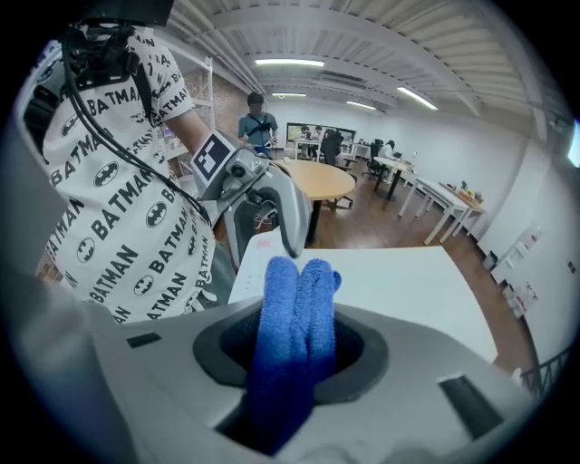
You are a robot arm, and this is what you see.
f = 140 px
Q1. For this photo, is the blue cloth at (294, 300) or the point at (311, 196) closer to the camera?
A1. The blue cloth at (294, 300).

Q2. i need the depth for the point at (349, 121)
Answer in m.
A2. 4.3 metres.

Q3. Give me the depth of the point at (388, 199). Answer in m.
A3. 2.7 metres.

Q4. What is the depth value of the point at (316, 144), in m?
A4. 3.7 metres.

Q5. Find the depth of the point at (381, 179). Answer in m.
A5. 3.0 metres.

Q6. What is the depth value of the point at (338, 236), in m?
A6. 1.7 metres.

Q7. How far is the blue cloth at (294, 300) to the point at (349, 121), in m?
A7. 6.5 metres.

